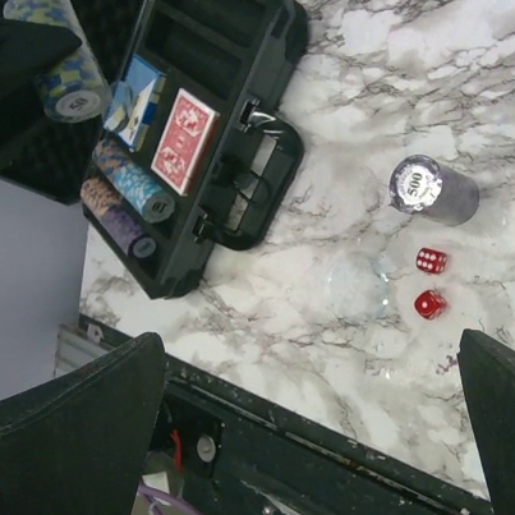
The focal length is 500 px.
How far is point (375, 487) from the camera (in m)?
0.429
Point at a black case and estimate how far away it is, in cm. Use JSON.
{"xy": [222, 33], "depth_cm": 50.0}
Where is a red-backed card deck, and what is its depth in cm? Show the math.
Position in the image: (189, 128)
Edge pixels: (167, 181), (199, 101)
Apparent span = √((199 − 167)² + (181 − 101)²) = 86 px
Actual span ≈ 8.8 cm
Depth = focal length × actual span / apparent span = 500 × 8.8 / 86 = 51.2 cm
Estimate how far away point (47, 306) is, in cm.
75.8
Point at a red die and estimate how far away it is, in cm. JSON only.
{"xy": [431, 260], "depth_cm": 38.3}
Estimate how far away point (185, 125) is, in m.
0.500
